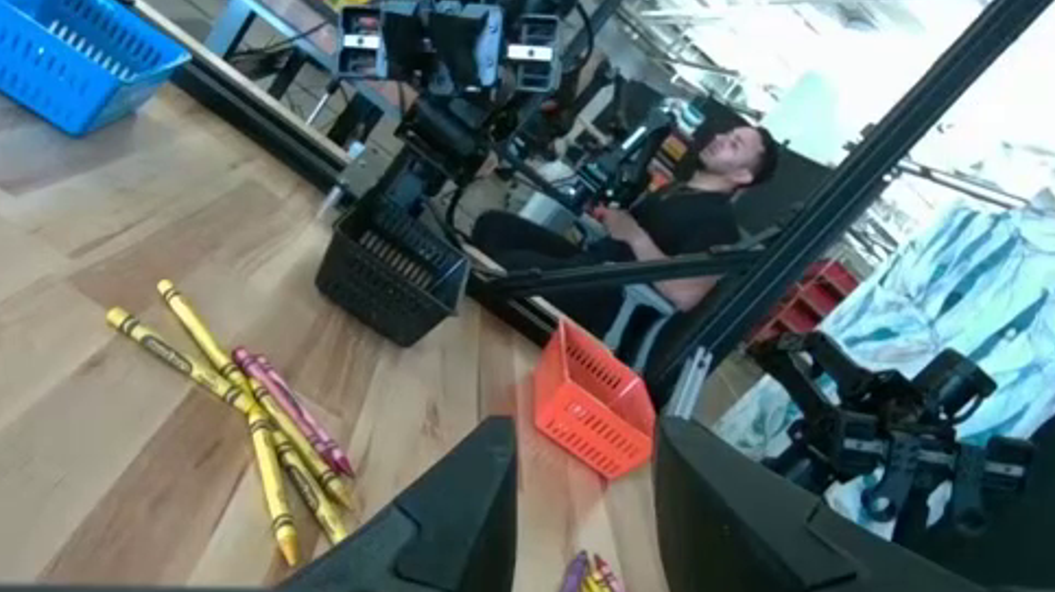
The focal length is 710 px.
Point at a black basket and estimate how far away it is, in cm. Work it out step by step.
Pixel: (389, 276)
Opposite edges: (335, 234), (453, 313)
Span in pixels = sqrt((453 - 335)**2 + (313 - 234)**2) = 142 px
Physical span ~ 10.4 cm
Depth = focal length * physical span / span in pixels = 710 * 10.4 / 142 = 52.0 cm
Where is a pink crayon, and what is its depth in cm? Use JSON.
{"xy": [603, 571], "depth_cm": 48.3}
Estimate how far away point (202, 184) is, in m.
0.549
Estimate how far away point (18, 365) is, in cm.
30.0
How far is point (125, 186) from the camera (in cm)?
46.9
